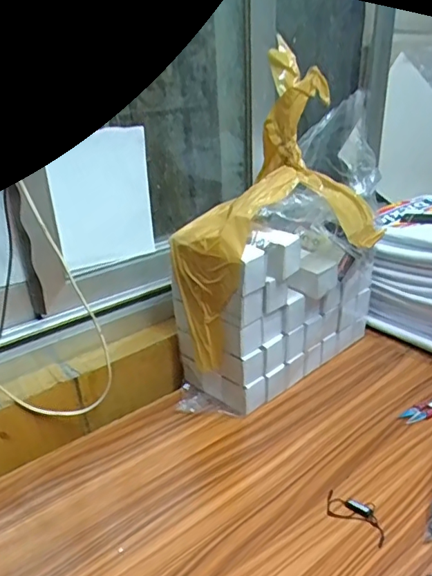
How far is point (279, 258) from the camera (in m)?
0.608
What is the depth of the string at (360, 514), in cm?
53.5
